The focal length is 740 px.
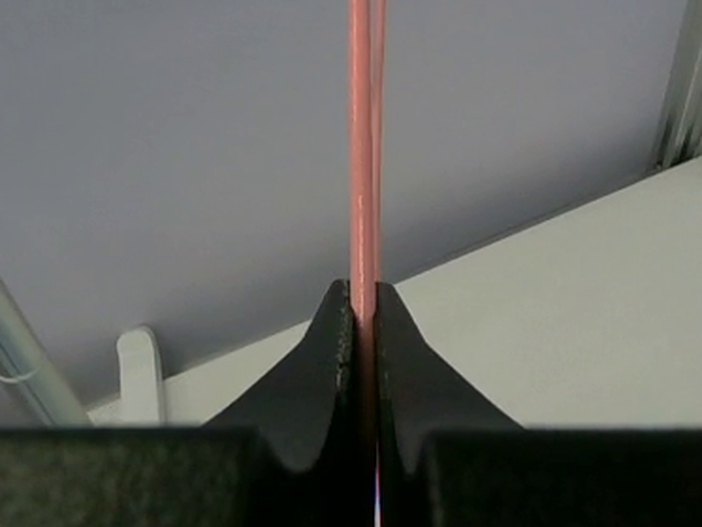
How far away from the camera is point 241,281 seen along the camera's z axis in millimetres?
644

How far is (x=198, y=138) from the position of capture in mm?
519

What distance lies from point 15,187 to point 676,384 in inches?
19.73

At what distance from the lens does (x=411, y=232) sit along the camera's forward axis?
26.90 inches

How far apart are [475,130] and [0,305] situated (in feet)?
1.395

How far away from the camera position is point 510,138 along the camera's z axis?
648 millimetres

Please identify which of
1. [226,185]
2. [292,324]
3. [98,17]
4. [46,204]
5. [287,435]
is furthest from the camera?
[292,324]

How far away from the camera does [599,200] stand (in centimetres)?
69.8

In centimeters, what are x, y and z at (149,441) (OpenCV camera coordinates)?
(-0.9, 0.8, 3.4)

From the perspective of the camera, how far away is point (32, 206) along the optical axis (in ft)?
1.661

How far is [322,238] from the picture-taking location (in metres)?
0.644

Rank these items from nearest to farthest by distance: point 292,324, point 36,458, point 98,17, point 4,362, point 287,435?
point 36,458 → point 287,435 → point 4,362 → point 98,17 → point 292,324

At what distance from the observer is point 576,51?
23.69 inches

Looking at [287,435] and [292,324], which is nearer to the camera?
[287,435]

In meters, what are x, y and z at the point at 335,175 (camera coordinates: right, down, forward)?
(-0.012, -0.072, 0.598)

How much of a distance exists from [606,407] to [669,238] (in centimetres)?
18.8

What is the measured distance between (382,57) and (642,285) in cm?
30.2

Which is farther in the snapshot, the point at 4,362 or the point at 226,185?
the point at 226,185

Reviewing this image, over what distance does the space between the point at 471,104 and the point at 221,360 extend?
0.299 m

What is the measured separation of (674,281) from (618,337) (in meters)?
0.081

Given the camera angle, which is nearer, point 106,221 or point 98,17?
point 98,17

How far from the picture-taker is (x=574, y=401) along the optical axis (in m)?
0.569

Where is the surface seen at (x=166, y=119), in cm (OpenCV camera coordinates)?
(-12.5, -9.8, 49.8)
